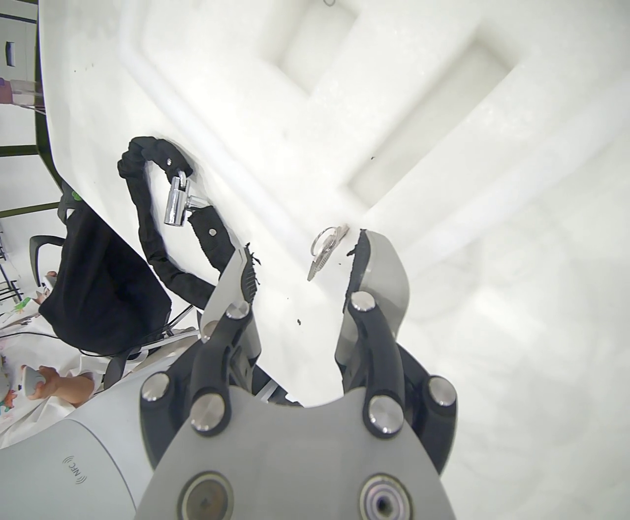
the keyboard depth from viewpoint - not in the image
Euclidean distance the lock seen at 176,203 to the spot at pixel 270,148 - 13 centimeters
